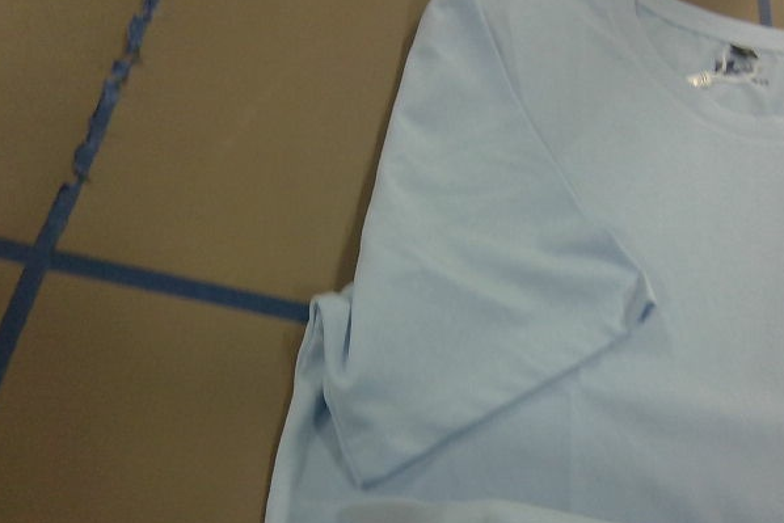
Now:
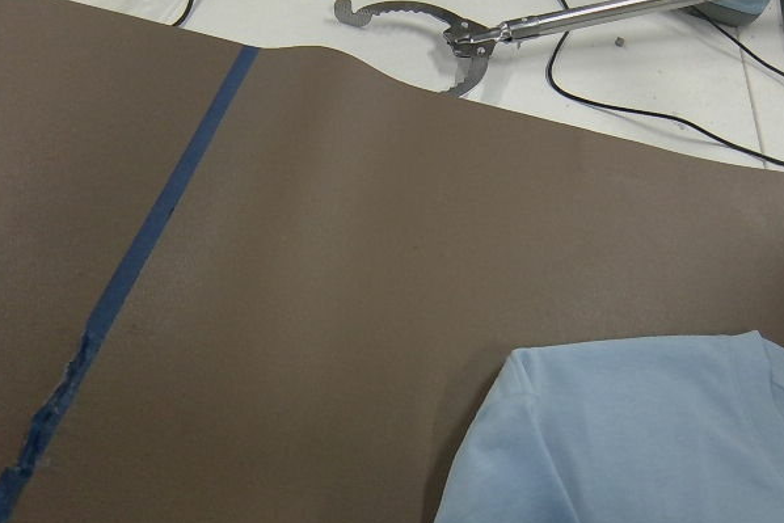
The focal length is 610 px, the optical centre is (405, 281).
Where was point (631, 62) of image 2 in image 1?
out of view
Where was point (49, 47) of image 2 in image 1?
out of view
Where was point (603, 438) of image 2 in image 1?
[517, 24]
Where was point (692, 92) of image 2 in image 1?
out of view
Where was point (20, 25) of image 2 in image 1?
out of view
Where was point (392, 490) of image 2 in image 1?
[378, 42]
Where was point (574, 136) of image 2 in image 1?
out of view
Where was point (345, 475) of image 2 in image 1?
[347, 32]
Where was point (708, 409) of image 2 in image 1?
[590, 14]
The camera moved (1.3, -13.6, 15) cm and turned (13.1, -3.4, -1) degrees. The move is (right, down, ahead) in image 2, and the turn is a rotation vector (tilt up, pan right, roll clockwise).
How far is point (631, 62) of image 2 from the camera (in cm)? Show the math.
Match in image 1: out of view, so can't triangulate
Depth by eye ≈ 58.5 cm
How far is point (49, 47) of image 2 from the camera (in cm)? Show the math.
Match in image 1: out of view, so can't triangulate
Depth by eye ≈ 33.6 cm
